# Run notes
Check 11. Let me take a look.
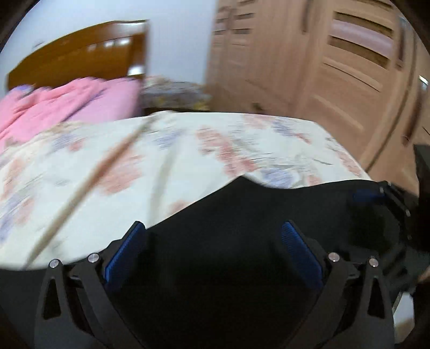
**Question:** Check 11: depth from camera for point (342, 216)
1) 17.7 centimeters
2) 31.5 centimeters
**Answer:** 1) 17.7 centimeters

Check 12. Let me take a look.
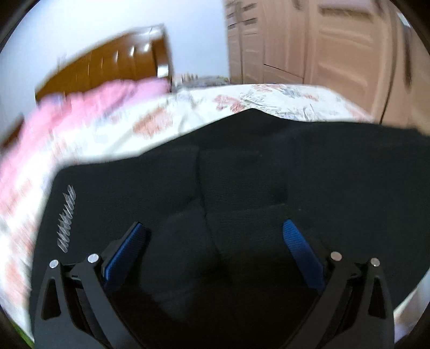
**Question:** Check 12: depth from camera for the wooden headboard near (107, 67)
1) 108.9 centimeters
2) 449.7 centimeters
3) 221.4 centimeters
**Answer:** 1) 108.9 centimeters

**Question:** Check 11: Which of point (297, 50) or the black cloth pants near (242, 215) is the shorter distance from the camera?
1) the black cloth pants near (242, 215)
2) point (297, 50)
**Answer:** 1) the black cloth pants near (242, 215)

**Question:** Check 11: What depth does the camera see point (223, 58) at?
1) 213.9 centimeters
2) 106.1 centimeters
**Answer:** 2) 106.1 centimeters

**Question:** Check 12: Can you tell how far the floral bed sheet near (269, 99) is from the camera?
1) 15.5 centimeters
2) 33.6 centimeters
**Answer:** 2) 33.6 centimeters

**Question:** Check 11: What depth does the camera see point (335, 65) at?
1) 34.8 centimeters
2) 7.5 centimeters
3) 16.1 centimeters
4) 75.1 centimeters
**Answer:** 1) 34.8 centimeters

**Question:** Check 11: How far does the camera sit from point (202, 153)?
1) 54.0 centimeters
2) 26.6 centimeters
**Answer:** 2) 26.6 centimeters

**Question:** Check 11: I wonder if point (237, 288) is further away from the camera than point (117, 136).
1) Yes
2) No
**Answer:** 2) No

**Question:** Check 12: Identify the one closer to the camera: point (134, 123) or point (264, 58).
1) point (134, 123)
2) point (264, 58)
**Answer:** 1) point (134, 123)

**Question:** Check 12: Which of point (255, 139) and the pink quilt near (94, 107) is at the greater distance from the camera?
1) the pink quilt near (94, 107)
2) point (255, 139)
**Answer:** 1) the pink quilt near (94, 107)

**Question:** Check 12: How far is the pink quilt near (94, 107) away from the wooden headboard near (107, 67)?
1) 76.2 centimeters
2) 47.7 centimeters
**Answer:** 1) 76.2 centimeters

